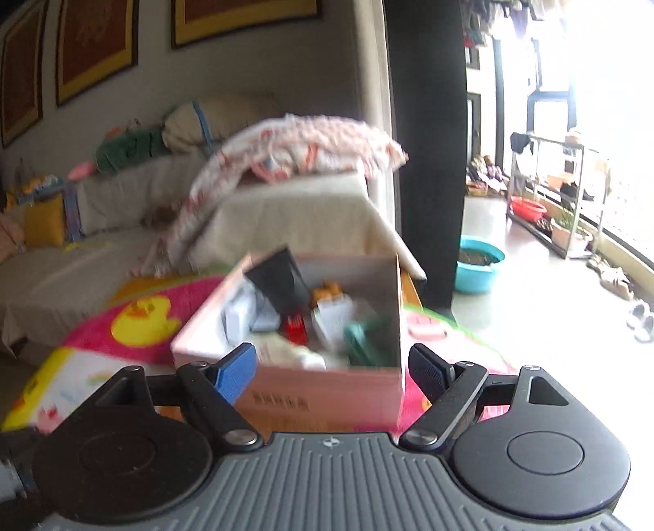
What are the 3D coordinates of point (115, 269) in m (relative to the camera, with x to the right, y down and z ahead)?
(-0.622, -0.018, 0.721)

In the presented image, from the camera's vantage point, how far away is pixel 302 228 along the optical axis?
478 millimetres

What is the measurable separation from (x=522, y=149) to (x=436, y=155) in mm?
1701

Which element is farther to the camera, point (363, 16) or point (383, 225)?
point (363, 16)

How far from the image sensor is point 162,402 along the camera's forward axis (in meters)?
0.081

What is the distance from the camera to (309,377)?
0.215 m

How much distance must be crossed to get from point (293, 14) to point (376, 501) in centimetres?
142.8

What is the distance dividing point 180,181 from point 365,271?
38.98 inches

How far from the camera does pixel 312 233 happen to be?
48.1 cm

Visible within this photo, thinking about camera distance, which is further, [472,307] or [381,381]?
[472,307]

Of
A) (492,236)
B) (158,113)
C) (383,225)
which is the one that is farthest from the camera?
(492,236)

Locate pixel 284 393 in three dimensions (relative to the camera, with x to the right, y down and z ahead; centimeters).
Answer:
(-3.7, 9.3, 22.8)

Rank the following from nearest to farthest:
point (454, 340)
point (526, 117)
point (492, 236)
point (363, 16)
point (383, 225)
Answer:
1. point (454, 340)
2. point (383, 225)
3. point (363, 16)
4. point (492, 236)
5. point (526, 117)

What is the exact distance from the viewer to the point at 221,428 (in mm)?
59

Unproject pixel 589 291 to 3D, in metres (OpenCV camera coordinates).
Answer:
(1.451, 0.084, 1.253)

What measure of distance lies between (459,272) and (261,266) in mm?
1102

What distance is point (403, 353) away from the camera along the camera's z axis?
0.220 m

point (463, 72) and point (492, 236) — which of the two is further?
point (492, 236)

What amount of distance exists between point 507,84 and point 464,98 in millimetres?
2776

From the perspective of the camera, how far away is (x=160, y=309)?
41.1cm

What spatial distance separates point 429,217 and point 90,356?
1.012 meters

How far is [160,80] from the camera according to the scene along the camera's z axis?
3.374 feet

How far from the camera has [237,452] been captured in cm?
5.2
